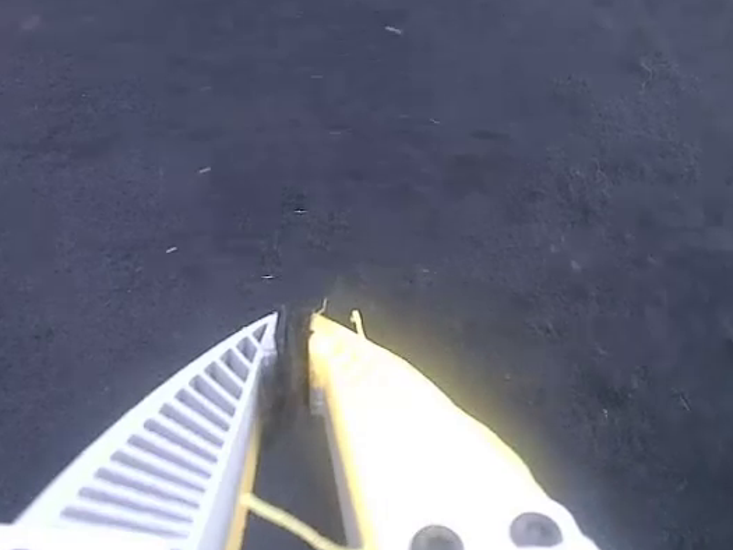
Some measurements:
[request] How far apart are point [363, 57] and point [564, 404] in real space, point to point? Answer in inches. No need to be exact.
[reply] It's about 5 inches.
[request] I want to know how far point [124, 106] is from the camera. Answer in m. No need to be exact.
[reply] Close to 0.20 meters.
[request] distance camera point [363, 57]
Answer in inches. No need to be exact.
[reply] 9 inches, roughly.
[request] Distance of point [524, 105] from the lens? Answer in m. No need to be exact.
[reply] About 0.22 meters.
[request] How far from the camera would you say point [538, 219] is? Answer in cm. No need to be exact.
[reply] Close to 21 centimeters.
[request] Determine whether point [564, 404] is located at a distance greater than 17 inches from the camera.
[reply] no
